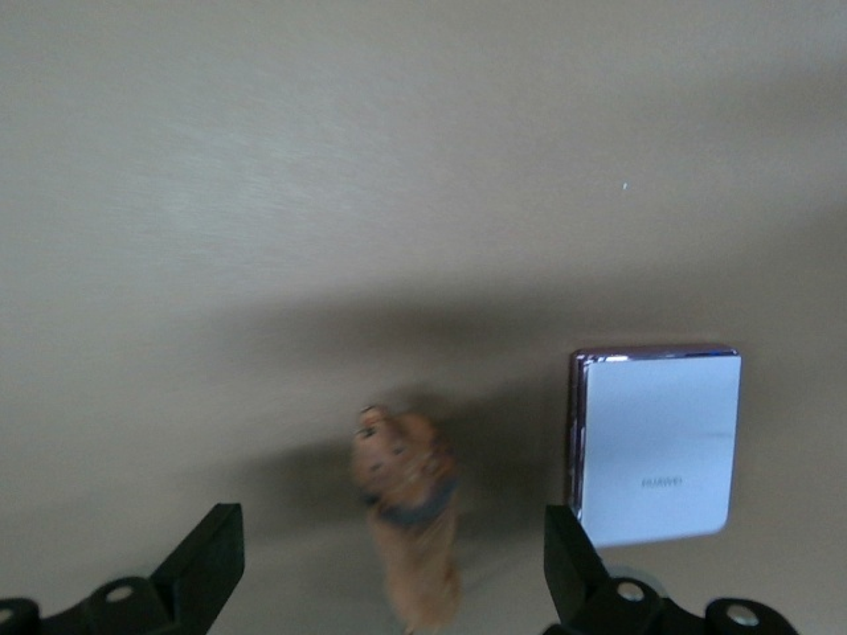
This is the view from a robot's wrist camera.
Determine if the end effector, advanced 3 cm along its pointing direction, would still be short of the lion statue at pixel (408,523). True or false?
false

